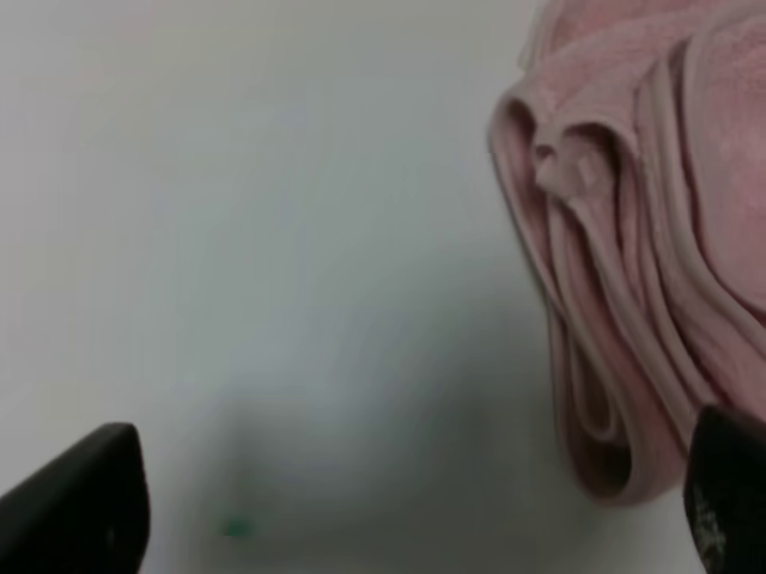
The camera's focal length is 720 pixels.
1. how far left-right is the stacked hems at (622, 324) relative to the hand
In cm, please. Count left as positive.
-6.2
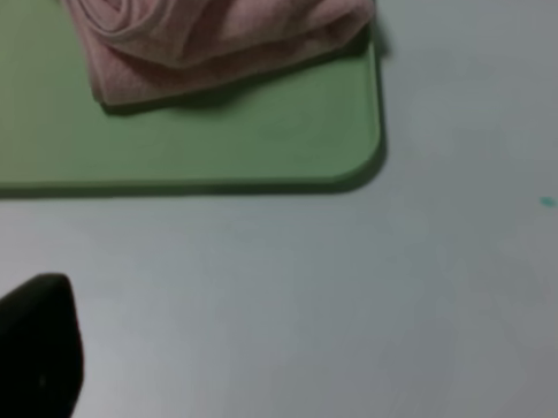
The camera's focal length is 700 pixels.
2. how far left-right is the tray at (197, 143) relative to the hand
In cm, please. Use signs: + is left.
+8.9
